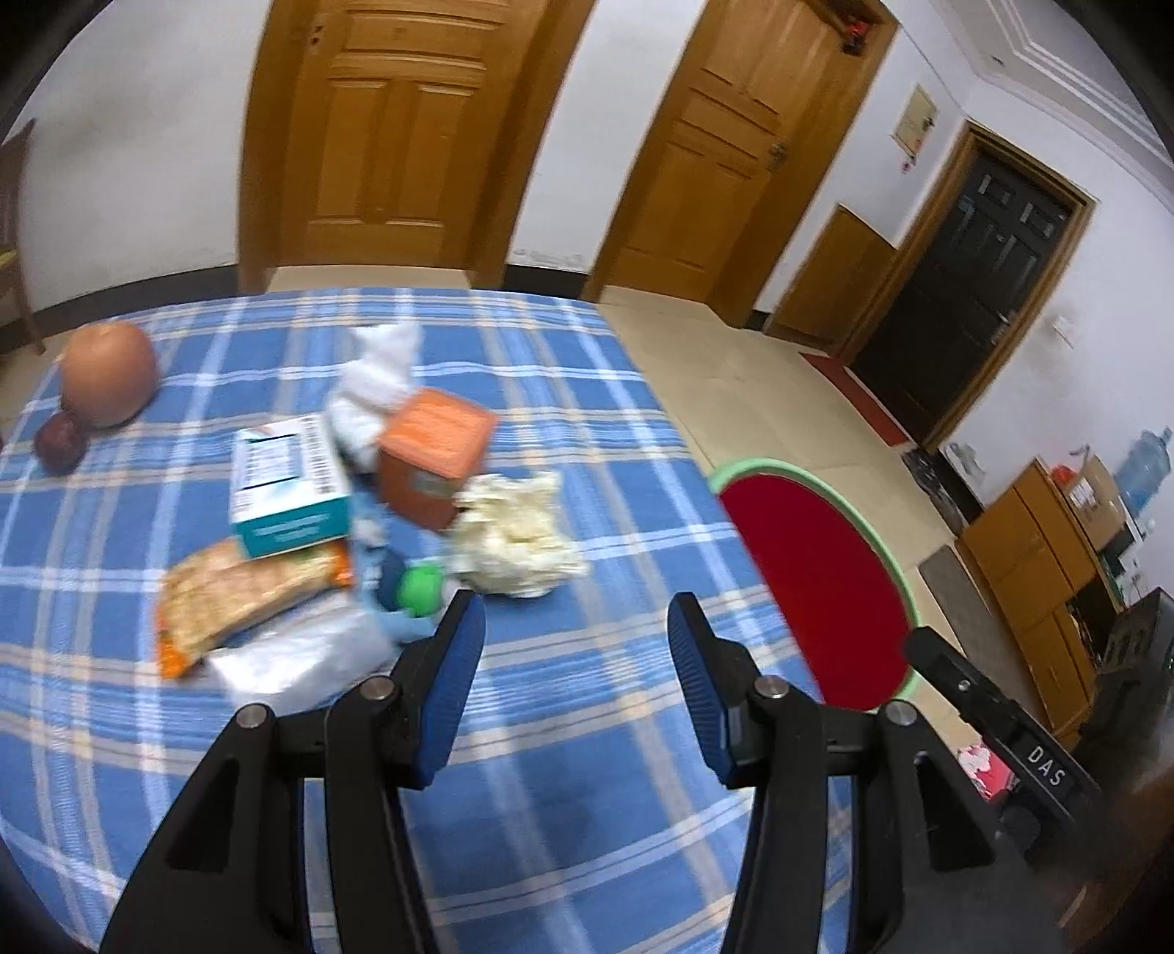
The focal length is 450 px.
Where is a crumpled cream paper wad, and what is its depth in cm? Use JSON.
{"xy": [517, 539], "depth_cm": 18.3}
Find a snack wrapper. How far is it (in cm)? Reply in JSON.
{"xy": [235, 595], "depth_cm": 13.5}
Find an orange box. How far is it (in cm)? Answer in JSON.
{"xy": [434, 456], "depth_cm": 18.7}
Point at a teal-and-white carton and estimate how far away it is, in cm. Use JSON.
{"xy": [287, 483], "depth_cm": 15.4}
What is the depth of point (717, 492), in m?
0.332
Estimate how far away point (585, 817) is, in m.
0.145
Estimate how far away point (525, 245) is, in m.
1.469
